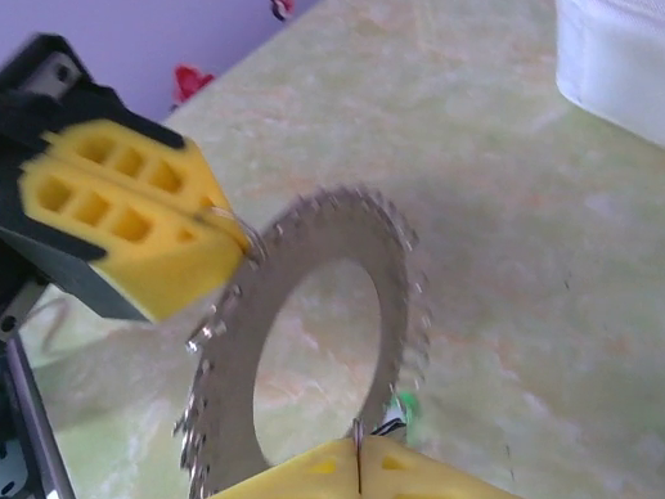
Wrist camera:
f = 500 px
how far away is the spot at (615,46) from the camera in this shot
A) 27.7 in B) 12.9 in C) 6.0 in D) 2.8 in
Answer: B)
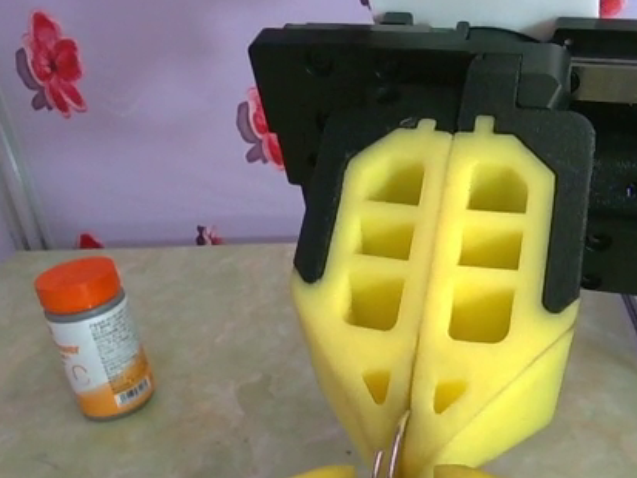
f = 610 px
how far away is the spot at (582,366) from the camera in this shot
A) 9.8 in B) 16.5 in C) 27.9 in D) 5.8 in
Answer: B)
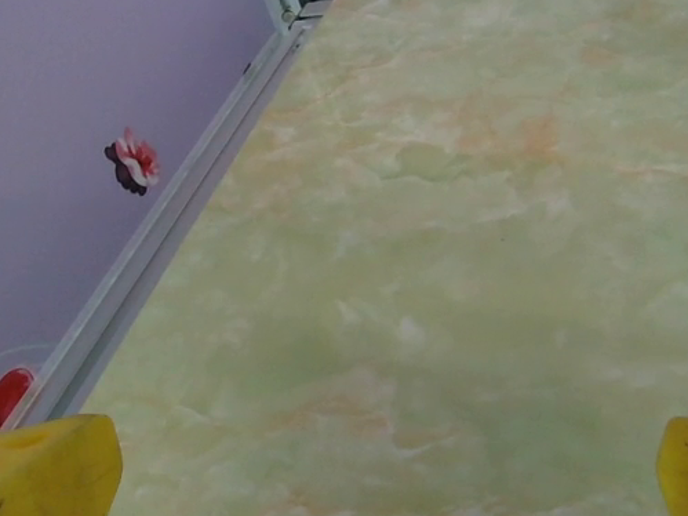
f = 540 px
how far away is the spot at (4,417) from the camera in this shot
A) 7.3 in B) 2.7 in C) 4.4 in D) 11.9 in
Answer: D)
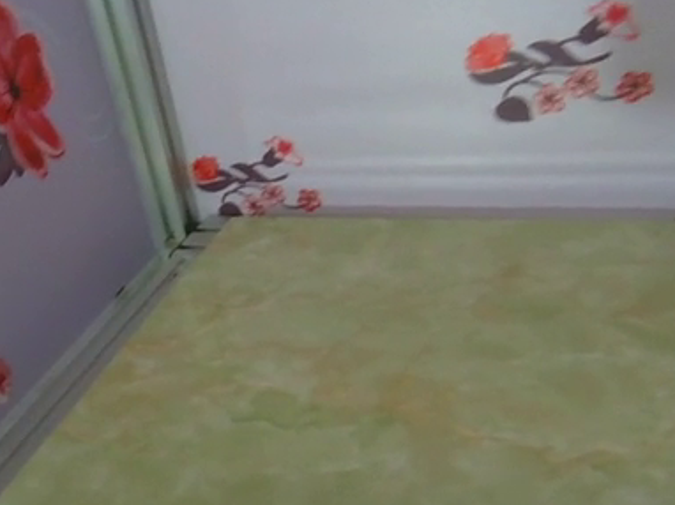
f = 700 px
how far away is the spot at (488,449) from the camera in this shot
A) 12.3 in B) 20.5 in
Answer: A)
